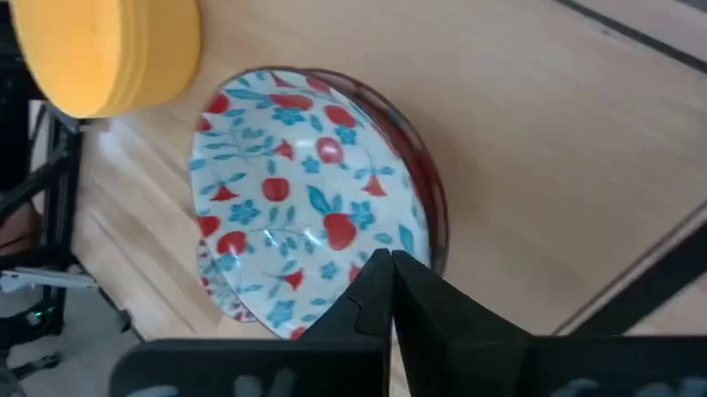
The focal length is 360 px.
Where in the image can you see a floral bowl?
[304,237]

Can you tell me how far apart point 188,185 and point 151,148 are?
9.3cm

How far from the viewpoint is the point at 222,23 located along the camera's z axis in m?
0.22

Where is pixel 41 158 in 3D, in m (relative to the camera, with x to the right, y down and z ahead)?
(-0.603, -0.077, 0.690)

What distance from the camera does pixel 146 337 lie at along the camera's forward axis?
0.67 m

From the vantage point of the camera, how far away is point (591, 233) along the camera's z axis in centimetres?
14.8

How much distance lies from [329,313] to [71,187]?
0.80 meters

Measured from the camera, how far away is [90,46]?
250 millimetres

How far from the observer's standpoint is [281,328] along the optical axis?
6.07 inches

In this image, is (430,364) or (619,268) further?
(619,268)

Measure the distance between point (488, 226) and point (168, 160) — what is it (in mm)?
490

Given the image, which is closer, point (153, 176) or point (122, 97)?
point (122, 97)

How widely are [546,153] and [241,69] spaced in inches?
7.01

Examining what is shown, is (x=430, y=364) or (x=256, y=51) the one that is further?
(x=256, y=51)

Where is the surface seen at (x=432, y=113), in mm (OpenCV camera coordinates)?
(38, -41, 171)

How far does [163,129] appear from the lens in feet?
1.68

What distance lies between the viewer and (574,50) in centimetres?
13.8

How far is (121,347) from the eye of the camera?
2.375 ft
